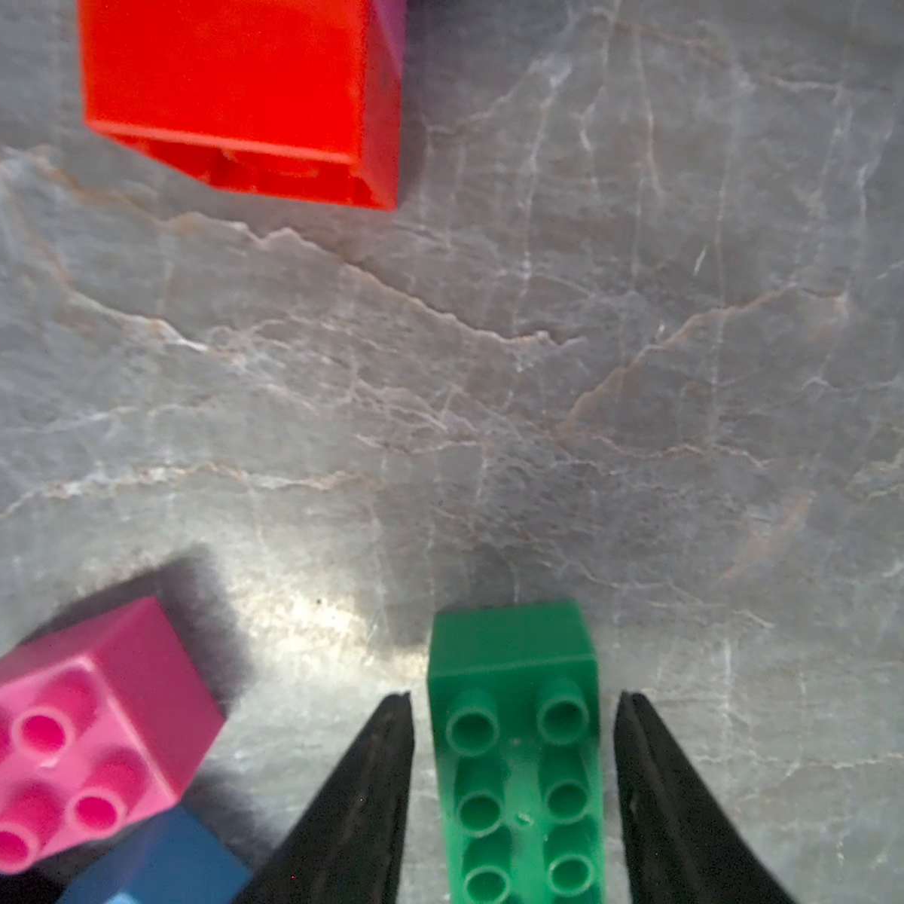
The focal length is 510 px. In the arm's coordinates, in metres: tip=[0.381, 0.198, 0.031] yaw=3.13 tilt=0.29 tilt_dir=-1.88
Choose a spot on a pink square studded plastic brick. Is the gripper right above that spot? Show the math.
Pink square studded plastic brick: at (71, 739)
Going straight down, the gripper lands at: (513, 728)
Error right in the image ≈ -0.074 m
Error up in the image ≈ 0.005 m (measured in the arm's xy plane; from this camera angle, the point appears below the landing spot)
Image right, in the arm's axes = (cos(yaw), sin(yaw)) = (cos(3.13), sin(3.13)) = (-1.000, 0.012)
Image up, in the arm's axes = (-sin(yaw), cos(yaw)) = (-0.012, -1.000)
Move = error right × image right + error up × image up = -0.074 × (-1.000, 0.012) + 0.005 × (-0.012, -1.000) = (0.074, -0.006) m
New position = tip + move = (0.381, 0.198) + (0.074, -0.006) = (0.455, 0.192) m
Distance to move = √(0.074² + (-0.006)²) = 0.074 m
Lined up (within 0.02 m)? 0.074 ≥ 0.02, so no
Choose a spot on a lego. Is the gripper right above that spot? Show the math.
Lego: at (514, 661)
Going straight down, the gripper lands at: (513, 728)
Error right in the image ≈ 0.000 m
Error up in the image ≈ 0.014 m
Image right, in the arm's axes = (cos(yaw), sin(yaw)) = (cos(3.13), sin(3.13)) = (-1.000, 0.012)
Image up, in the arm's axes = (-sin(yaw), cos(yaw)) = (-0.012, -1.000)
Move = error right × image right + error up × image up = 0.000 × (-1.000, 0.012) + 0.014 × (-0.012, -1.000) = (0.000, -0.014) m
New position = tip + move = (0.381, 0.198) + (0.000, -0.014) = (0.381, 0.184) m
Distance to move = √(0.000² + (-0.014)²) = 0.014 m
Lined up (within 0.02 m)? 0.014 < 0.02, so yes
